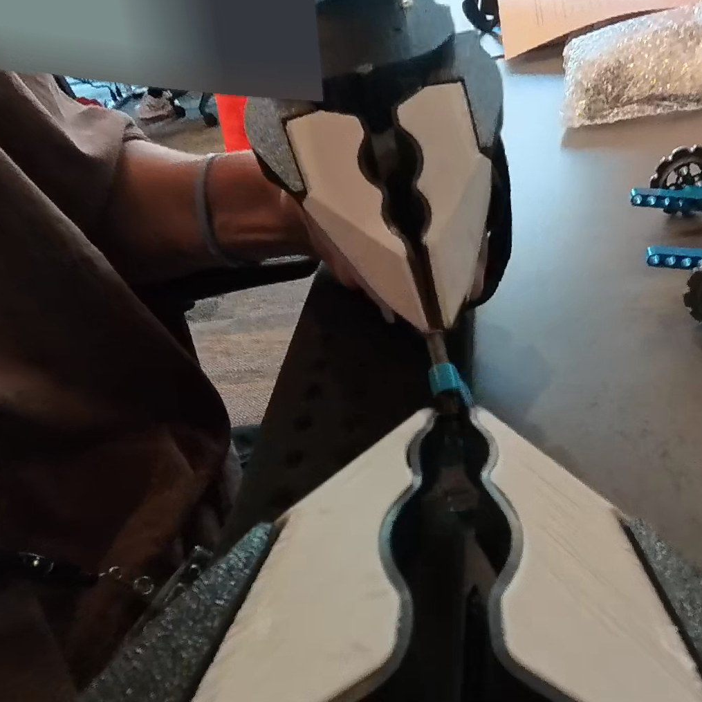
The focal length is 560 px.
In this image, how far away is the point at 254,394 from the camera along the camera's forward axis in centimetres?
151.2

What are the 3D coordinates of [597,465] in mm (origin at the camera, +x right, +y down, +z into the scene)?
(105, 49, 218)

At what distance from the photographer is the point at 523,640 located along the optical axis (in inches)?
2.53

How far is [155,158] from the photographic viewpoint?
40.0 cm

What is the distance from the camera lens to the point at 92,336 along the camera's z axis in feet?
1.125

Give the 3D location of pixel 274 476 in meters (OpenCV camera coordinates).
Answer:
(-0.031, 0.056, 0.242)

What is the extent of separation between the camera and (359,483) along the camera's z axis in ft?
0.337

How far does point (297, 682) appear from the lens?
6.4 centimetres

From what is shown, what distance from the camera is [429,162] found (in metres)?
0.190

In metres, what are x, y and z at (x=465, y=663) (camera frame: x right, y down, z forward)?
(0.039, 0.108, 0.171)

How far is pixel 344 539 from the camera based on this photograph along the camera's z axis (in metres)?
0.088

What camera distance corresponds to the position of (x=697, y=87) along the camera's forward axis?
436mm
